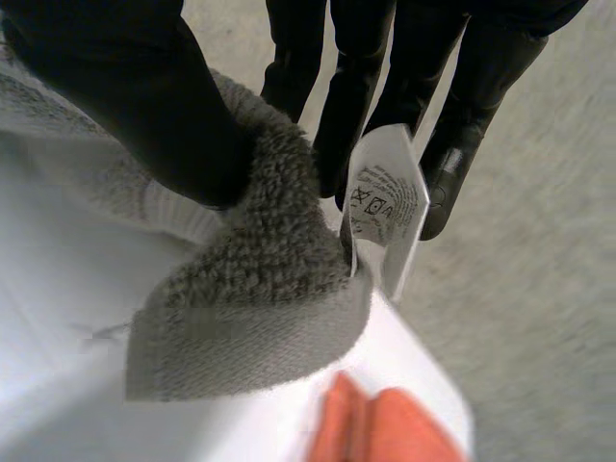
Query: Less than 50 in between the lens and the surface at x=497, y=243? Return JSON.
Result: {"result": true}
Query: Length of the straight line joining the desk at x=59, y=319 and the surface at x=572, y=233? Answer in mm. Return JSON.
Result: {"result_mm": 666}
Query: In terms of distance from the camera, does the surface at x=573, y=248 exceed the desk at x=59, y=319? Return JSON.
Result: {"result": true}
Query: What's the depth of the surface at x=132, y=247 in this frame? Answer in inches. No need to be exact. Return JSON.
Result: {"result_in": 14}
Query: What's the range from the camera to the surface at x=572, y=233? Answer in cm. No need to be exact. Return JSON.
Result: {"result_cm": 58}
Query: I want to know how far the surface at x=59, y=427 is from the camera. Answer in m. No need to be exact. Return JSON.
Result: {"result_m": 0.23}
